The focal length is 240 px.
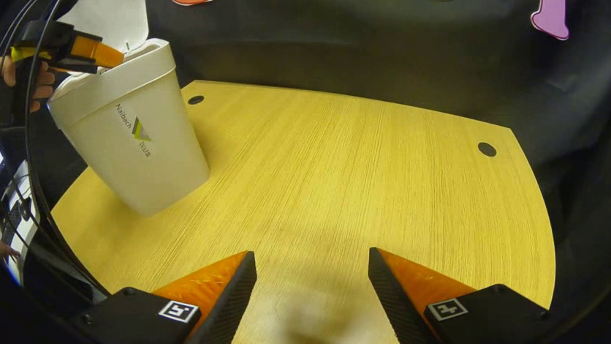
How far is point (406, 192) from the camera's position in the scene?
0.370 meters

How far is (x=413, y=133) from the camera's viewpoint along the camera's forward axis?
1.555ft

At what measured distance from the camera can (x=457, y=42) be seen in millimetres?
348

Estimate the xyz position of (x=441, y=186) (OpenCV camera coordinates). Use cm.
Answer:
(24.4, 3.5, 37.2)

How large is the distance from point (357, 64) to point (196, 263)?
0.560 m

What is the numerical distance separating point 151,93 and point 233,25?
404mm

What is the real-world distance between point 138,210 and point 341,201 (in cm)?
34.9

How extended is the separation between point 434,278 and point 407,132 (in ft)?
1.443

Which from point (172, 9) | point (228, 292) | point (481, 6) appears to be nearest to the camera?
point (228, 292)

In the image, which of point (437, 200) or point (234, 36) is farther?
point (234, 36)

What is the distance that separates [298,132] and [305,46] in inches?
9.66

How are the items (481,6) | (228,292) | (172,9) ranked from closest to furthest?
(228,292) < (481,6) < (172,9)

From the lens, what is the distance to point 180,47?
22.20 inches

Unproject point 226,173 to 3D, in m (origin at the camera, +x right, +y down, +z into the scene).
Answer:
(-0.147, 0.006, 0.417)

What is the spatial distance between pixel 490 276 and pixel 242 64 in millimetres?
784

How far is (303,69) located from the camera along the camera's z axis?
0.547 m

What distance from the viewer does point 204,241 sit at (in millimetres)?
322

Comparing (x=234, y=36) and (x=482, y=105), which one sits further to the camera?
(x=234, y=36)

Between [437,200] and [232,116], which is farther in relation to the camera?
[232,116]

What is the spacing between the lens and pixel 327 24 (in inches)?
16.59

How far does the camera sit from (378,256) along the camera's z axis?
14.3cm

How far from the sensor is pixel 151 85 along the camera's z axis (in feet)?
0.732

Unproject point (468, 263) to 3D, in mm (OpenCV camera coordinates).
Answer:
(242, 165, 265)
